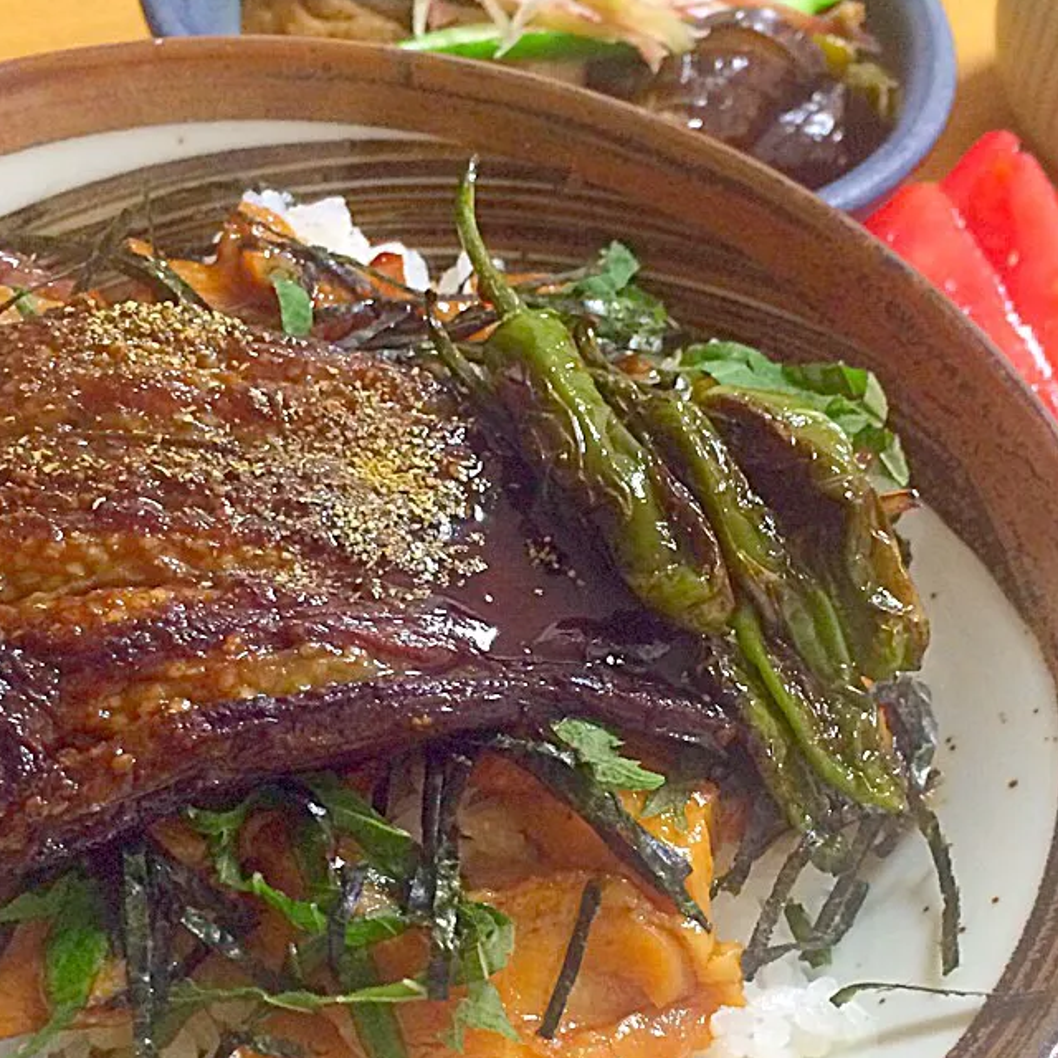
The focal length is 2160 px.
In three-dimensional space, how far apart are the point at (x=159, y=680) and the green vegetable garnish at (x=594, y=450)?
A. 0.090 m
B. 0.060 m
B
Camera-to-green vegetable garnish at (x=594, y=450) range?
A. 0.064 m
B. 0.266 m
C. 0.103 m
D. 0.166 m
B
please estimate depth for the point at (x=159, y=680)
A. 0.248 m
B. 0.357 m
A
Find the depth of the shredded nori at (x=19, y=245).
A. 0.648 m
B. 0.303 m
B
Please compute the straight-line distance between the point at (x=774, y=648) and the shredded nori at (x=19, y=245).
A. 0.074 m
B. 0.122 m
B
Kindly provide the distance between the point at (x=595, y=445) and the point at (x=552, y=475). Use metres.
0.007 m
